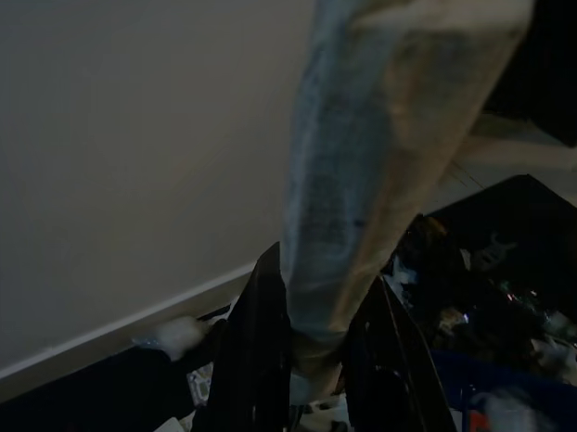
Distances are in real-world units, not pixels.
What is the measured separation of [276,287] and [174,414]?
2.275 ft

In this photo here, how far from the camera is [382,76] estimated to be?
0.156 ft

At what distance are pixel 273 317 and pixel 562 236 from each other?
0.922 metres

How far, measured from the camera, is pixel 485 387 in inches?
21.01

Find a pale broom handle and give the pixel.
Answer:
(373, 171)

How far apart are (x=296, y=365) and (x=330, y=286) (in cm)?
2.5

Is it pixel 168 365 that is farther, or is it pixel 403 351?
pixel 168 365

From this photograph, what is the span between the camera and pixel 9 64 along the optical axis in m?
0.349

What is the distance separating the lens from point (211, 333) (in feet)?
2.421

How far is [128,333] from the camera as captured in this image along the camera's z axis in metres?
0.718

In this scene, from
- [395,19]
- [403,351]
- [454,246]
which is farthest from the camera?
[454,246]

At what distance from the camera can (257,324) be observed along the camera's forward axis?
6.6 cm

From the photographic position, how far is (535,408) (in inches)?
19.40

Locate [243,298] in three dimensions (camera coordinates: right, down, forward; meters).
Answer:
(-0.009, 0.017, 0.077)

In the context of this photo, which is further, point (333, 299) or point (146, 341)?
point (146, 341)

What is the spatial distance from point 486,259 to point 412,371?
82.5 cm

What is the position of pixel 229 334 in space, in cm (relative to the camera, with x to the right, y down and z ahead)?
(-1.1, 2.2, 7.0)

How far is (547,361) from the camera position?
61.7 cm
